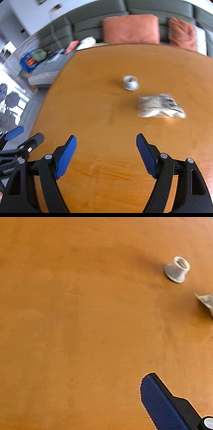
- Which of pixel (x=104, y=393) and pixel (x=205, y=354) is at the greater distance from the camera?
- Pixel (x=205, y=354).
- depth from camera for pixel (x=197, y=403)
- 22.8 cm.
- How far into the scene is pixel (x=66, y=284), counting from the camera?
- 24.8 cm.
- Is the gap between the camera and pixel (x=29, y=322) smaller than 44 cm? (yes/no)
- Yes.
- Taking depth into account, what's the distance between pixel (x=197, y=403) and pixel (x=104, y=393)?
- 11.4 cm.
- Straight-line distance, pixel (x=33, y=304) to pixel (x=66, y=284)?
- 4.7 cm.
